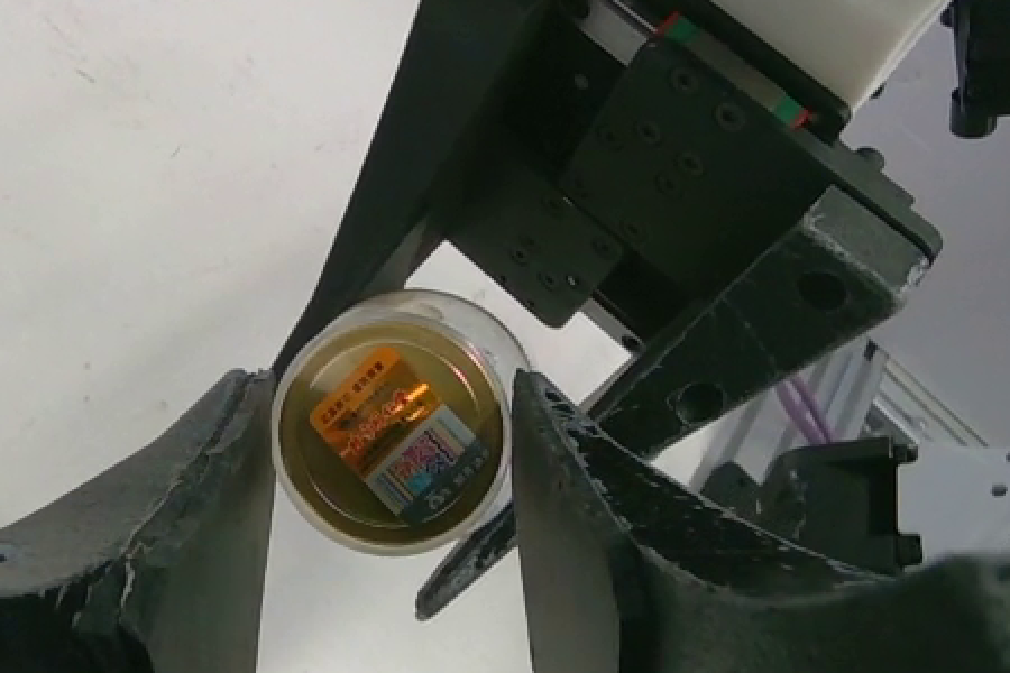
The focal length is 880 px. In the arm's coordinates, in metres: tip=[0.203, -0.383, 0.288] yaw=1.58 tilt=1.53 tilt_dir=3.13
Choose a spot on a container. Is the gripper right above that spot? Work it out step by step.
Container: at (391, 404)
Where the gripper would land: (396, 391)
Offset right in the picture ≈ -0.002 m
Offset up in the picture ≈ -0.005 m
Picture right, in the arm's axes = (cos(yaw), sin(yaw)) = (cos(1.58), sin(1.58)) = (-0.009, 1.000)
Picture up, in the arm's axes = (-sin(yaw), cos(yaw)) = (-1.000, -0.009)
Move = offset right · picture right + offset up · picture up = -0.002 · (-0.009, 1.000) + (-0.005) · (-1.000, -0.009) = (0.005, -0.002) m
Target = tip + move = (0.203, -0.383) + (0.005, -0.002) = (0.208, -0.385) m
Distance to move = √(0.005² + (-0.002)²) = 0.005 m
Lined up (within 0.02 m)? 0.005 < 0.02, so yes
